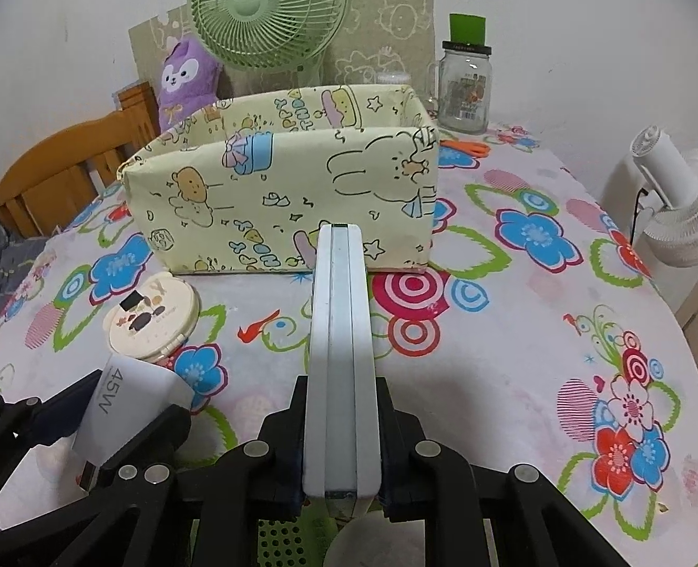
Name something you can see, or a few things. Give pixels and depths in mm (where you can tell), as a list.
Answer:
- green perforated lid (289, 565): 90 mm
- charger (130, 408): 107 mm
- white fan (684, 207)
- box (289, 203): 173 mm
- white remote control (341, 360): 96 mm
- glass jar (463, 86)

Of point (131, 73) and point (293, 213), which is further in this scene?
point (131, 73)

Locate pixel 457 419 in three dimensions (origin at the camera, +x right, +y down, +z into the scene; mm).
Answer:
(52, 64, 139)

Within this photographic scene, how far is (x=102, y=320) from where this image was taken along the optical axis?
0.202m

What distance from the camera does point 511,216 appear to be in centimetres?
25.9

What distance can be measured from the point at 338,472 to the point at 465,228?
8.68 inches

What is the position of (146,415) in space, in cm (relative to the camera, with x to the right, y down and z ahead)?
(-8.4, 5.3, 10.6)

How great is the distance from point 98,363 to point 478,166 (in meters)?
0.409

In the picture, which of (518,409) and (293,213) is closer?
(518,409)

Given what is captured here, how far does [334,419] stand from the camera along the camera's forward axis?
81 millimetres

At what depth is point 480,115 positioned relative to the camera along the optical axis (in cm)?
39.6

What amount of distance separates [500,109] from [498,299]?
50.6 centimetres

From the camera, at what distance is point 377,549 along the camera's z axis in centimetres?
8.4

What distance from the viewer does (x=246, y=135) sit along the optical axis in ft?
0.930

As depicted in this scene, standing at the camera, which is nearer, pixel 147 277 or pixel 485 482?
pixel 485 482

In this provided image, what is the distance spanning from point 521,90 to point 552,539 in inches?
26.29

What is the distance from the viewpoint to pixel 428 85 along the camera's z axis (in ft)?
1.640

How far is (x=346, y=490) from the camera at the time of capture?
0.219 feet
